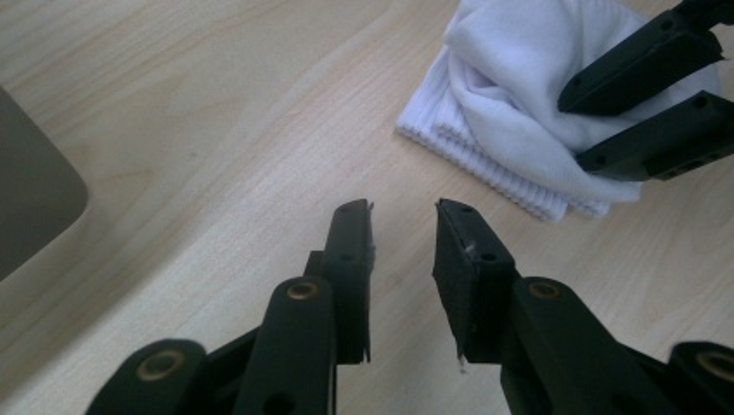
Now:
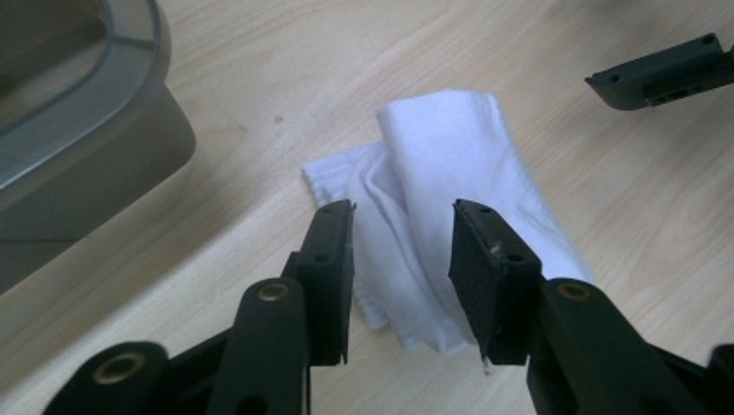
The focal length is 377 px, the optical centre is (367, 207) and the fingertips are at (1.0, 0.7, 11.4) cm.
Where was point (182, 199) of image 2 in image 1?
[77, 262]
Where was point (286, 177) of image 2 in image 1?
[206, 220]
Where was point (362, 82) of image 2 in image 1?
[289, 102]
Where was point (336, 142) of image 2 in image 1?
[261, 176]
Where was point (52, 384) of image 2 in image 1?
out of view
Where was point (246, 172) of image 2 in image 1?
[156, 220]
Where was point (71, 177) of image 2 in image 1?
out of view
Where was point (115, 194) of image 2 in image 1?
out of view
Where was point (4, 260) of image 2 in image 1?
out of view
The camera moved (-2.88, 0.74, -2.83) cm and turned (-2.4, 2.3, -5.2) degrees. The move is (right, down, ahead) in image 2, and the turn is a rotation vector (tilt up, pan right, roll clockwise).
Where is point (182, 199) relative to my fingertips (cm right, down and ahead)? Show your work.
Same point in image 1: (77, 262)
Lens distortion: small
Corrected for the turn = (77, 262) rotated by (2.4, -2.3, 5.2) degrees = (50, 220)
Parallax in x = 50 − 182 = -132 px
Pixels from centre = 50 − 367 = -317 px
Depth = (focal length × move right − pixels from centre × move ahead) / parallax = (377 × (-2.88) − (-317) × (-2.83)) / (-132) = (-1085.76 − 897.11) / (-132) = -1982.87 / (-132) = 15.0 cm
Right of the camera = (x − centre x) × depth / focal length = (182 − 367) × 15.0 / 377 = -7.4 cm
Down from the camera = (y − centre y) × depth / focal length = (199 − 207) × 15.0 / 377 = -0.3 cm
Offset = (right, down, depth) − fingertips = (-7.4, -0.3, 15.0) − (1.0, 0.7, 11.4) = (-8.4, -1.0, 3.6) cm
Would closing now pinch that exact spot? no
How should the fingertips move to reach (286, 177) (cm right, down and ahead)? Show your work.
Same point in image 1: (206, 220)
Lens distortion: small
Corrected for the turn = (206, 220) rotated by (2.4, -2.3, 5.2) degrees = (188, 189)
Parallax in x = 188 − 286 = -98 px
Pixels from centre = 188 − 367 = -179 px
Depth = (focal length × move right − pixels from centre × move ahead) / parallax = (377 × (-2.88) − (-179) × (-2.83)) / (-98) = (-1085.76 − 506.57) / (-98) = -1592.33 / (-98) = 16.2 cm
Right of the camera = (x − centre x) × depth / focal length = (286 − 367) × 16.2 / 377 = -3.5 cm
Down from the camera = (y − centre y) × depth / focal length = (177 − 207) × 16.2 / 377 = -1.3 cm
Offset = (right, down, depth) − fingertips = (-3.5, -1.3, 16.2) − (1.0, 0.7, 11.4) = (-4.5, -2.0, 4.8) cm
Would closing now pinch that exact spot? no
